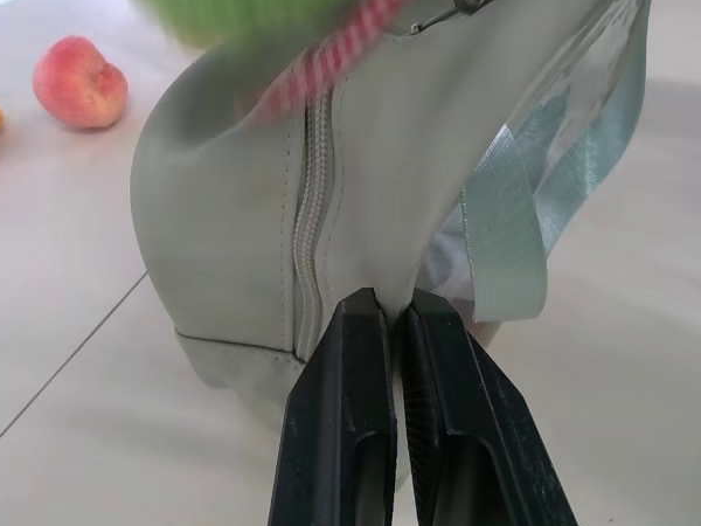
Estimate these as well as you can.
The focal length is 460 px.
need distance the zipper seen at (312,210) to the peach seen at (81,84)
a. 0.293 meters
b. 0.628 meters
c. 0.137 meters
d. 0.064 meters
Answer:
a. 0.293 meters
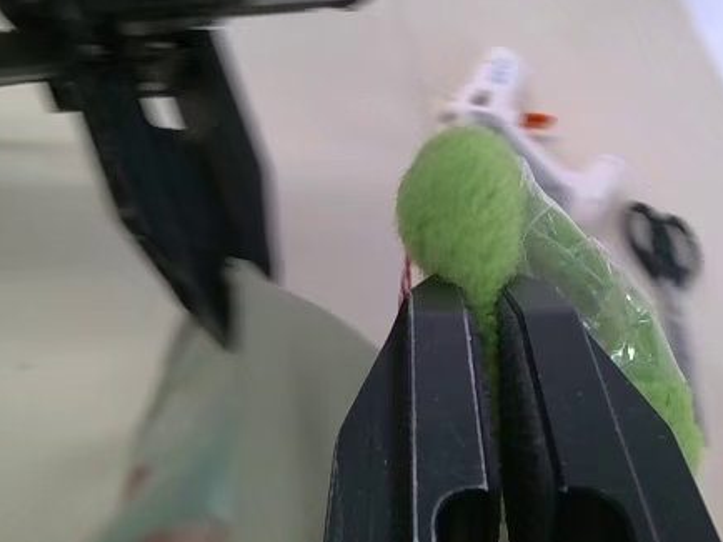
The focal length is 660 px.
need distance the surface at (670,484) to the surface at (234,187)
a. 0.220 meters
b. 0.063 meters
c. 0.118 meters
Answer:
c. 0.118 meters
